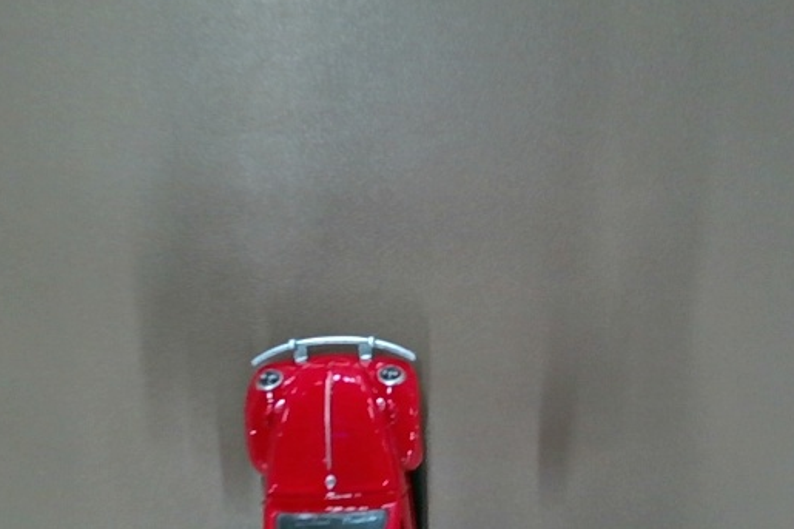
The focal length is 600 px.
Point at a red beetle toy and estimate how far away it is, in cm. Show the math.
Location: (336, 508)
Edge pixels: (263, 526), (415, 521)
Span in pixels = √((415 - 263)² + (526 - 521)²) = 152 px
True span ≈ 3.8 cm
Distance = focal length · true span / span in pixels = 600 · 3.8 / 152 = 15.0 cm
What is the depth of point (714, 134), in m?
0.160
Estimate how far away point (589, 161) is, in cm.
16.0
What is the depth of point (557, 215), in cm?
16.2
